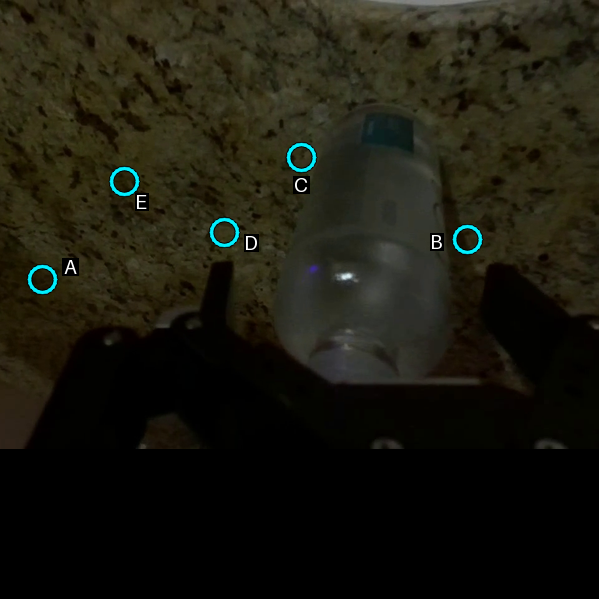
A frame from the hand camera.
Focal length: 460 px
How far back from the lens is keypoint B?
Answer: Approximately 26.9 centimeters.
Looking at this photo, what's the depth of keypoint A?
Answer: Approximately 38.0 centimeters.
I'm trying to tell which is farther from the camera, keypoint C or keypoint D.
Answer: Keypoint D.
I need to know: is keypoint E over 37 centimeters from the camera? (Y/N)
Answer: N.
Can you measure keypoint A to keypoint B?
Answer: Approximately 33.7 centimeters.
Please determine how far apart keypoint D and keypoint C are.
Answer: Approximately 8.2 centimeters.
